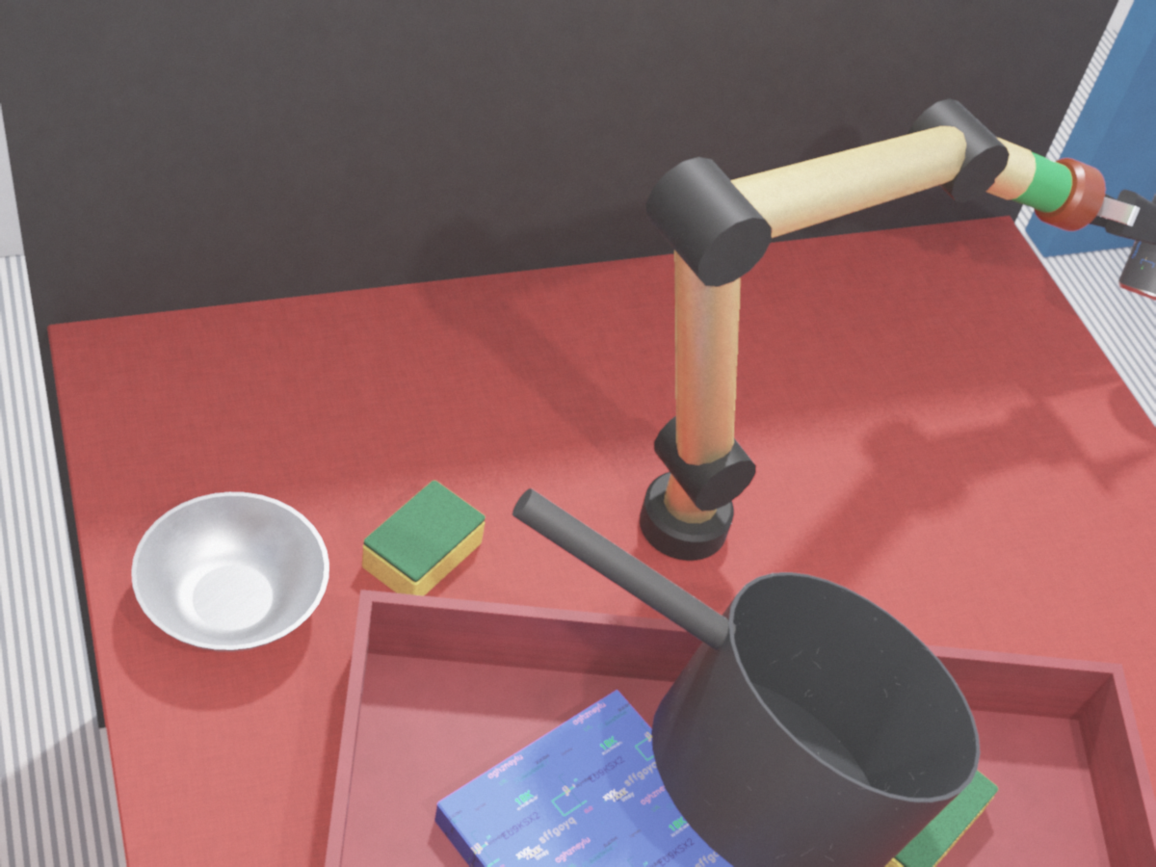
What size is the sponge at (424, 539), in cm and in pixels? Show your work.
Actual size ≈ 9.5 cm
Opposite edges: (380, 580), (465, 502)
Size in pixels = √((465 - 380)² + (580 - 502)²) = 115 px
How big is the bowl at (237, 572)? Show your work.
Actual size ≈ 14.9 cm
Opposite edges: (132, 572), (328, 572)
Size in pixels = 328 - 132 = 196 px
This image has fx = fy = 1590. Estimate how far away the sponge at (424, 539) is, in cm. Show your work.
Depth = focal length · actual size / size in pixels = 1590 · 9.5 / 115 = 131.3 cm
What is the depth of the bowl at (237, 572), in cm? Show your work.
Depth = focal length · actual size / size in pixels = 1590 · 14.9 / 196 = 120.9 cm
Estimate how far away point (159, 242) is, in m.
1.39
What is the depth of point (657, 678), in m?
1.27
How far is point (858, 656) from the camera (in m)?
1.19
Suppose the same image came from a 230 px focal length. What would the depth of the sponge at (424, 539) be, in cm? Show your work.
Depth = focal length · actual size / size in pixels = 230 · 9.5 / 115 = 19.0 cm
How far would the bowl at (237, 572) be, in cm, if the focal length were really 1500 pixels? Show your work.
Depth = focal length · actual size / size in pixels = 1500 · 14.9 / 196 = 114.0 cm
